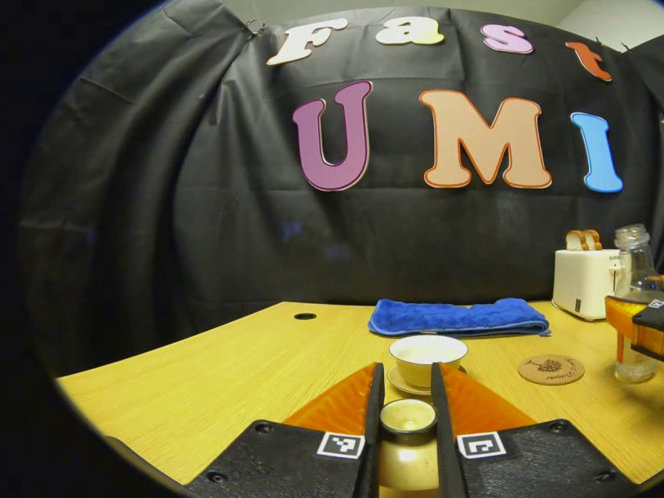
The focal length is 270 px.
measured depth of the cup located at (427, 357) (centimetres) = 24.6
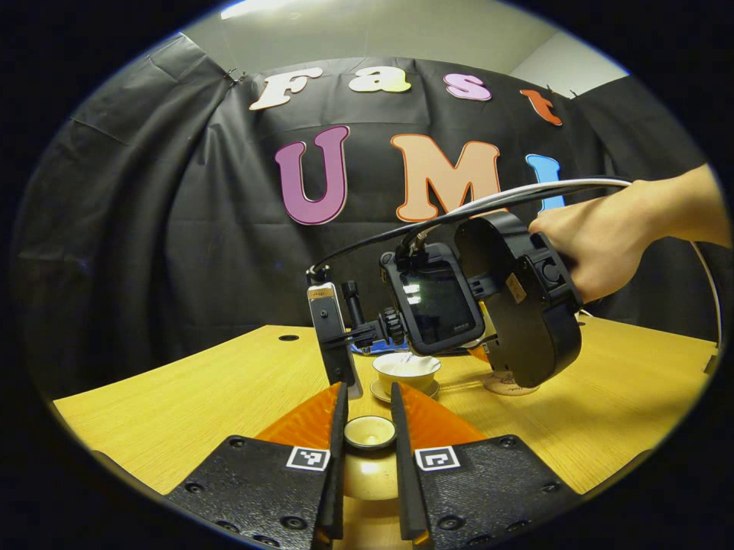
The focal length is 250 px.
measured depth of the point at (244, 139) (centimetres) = 66.5
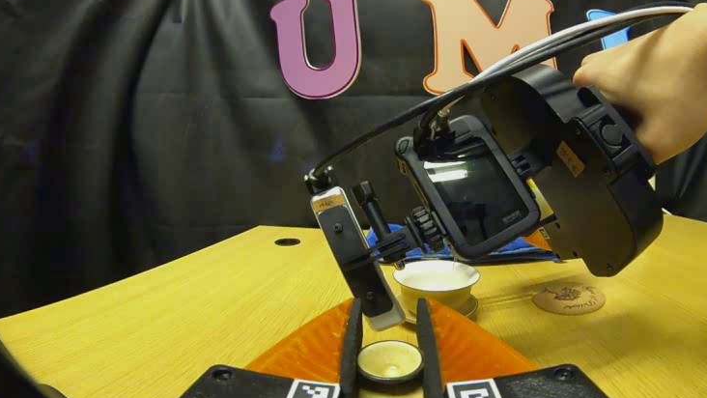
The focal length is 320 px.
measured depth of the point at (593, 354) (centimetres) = 17.1
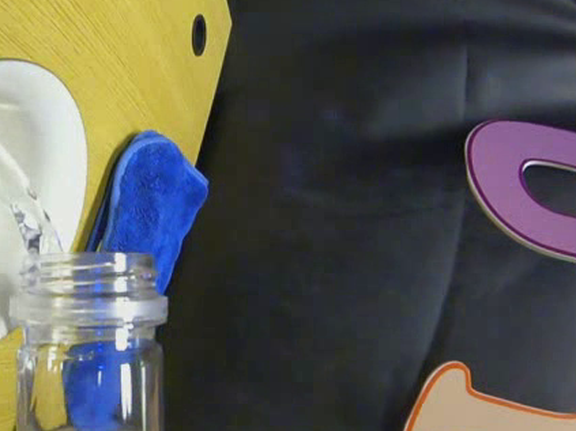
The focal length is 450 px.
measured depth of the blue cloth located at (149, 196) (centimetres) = 32.7
